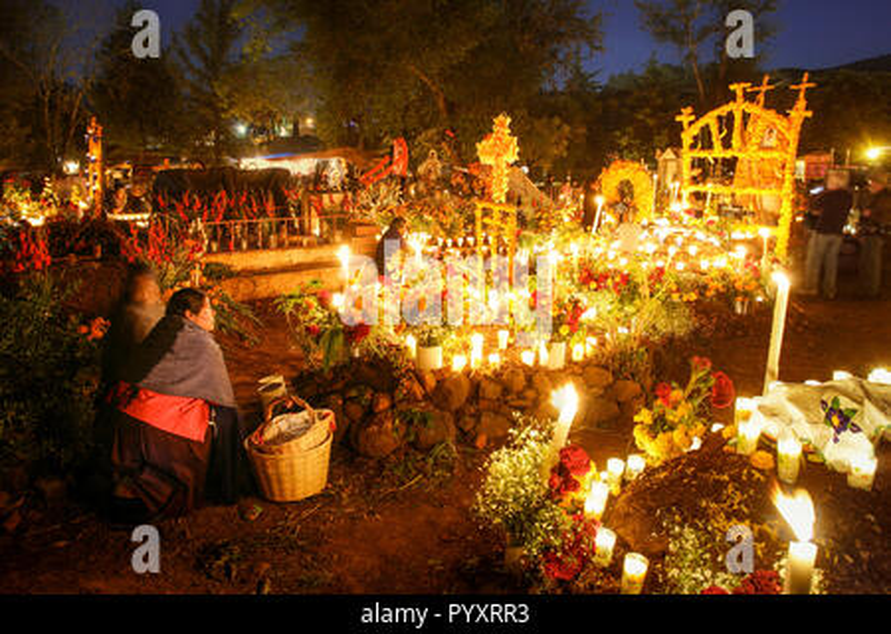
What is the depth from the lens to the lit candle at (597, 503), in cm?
367.5
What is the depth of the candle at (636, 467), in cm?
430.1
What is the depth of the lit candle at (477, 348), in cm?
574.2
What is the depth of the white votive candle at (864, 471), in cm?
326.6
